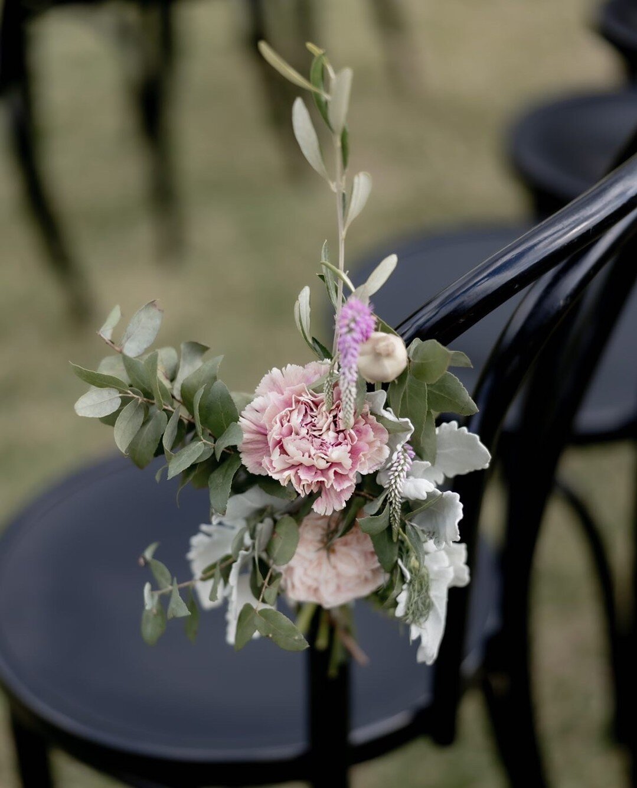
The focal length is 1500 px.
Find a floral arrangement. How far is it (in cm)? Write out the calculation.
Pixel: (304, 448)
Edges: (262, 42), (333, 661)
Span in the image = sqrt((333 - 262)^2 + (661 - 42)^2) = 623 px
Real span ≈ 34.1 cm
Depth = focal length * real span / span in the image = 1500 * 34.1 / 623 = 82.1 cm
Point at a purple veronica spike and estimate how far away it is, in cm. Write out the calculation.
Pixel: (349, 351)
Edges: (346, 428), (356, 299)
Span in the image = sqrt((356 - 346)^2 + (428 - 299)^2) = 129 px
Real span ≈ 6.3 cm
Depth = focal length * real span / span in the image = 1500 * 6.3 / 129 = 73.3 cm
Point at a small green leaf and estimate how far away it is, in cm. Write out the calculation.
Pixel: (319, 84)
Edges: (316, 51), (327, 125)
Span in the image = sqrt((327 - 316)^2 + (125 - 51)^2) = 75 px
Real span ≈ 3.8 cm
Depth = focal length * real span / span in the image = 1500 * 3.8 / 75 = 76.0 cm
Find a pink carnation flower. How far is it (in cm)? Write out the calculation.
Pixel: (309, 438)
Edges: (255, 396), (372, 472)
Span in the image = sqrt((372 - 255)^2 + (472 - 396)^2) = 140 px
Real span ≈ 7.3 cm
Depth = focal length * real span / span in the image = 1500 * 7.3 / 140 = 78.2 cm
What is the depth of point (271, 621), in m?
0.835
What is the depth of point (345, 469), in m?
0.784
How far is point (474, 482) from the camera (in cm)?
93.6
